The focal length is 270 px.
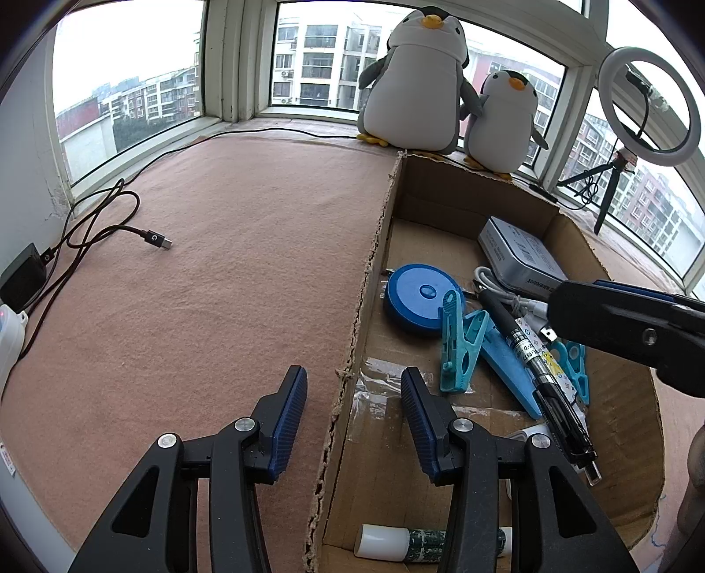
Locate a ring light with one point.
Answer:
[648,102]

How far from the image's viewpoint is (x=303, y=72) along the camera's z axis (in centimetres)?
44.7

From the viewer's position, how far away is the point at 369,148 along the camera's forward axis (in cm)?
38.8

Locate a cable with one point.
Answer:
[110, 225]

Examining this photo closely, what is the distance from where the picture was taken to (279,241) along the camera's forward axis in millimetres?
199

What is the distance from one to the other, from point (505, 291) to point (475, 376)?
0.228 feet

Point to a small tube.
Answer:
[397,540]

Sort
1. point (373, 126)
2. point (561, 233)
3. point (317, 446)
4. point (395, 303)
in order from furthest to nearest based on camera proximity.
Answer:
1. point (373, 126)
2. point (561, 233)
3. point (395, 303)
4. point (317, 446)

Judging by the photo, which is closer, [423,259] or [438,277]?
[438,277]

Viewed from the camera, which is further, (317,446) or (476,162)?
(476,162)

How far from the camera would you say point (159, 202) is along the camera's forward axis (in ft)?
0.743

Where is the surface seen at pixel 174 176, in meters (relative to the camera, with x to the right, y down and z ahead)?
(-0.234, -0.162, 0.270)

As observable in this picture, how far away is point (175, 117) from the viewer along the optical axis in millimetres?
361

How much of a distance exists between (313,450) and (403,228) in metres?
0.183

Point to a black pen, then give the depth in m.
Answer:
[529, 357], 0.117 m

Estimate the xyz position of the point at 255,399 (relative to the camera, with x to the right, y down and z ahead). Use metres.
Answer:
(-0.047, 0.048, 0.119)

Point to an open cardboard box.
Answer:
[375, 265]

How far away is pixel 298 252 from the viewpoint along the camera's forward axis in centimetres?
19.3

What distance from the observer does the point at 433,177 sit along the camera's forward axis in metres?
0.204

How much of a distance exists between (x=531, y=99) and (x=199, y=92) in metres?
0.656

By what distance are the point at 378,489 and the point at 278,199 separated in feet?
0.804

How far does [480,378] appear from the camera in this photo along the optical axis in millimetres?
139

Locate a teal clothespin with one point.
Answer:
[454,348]
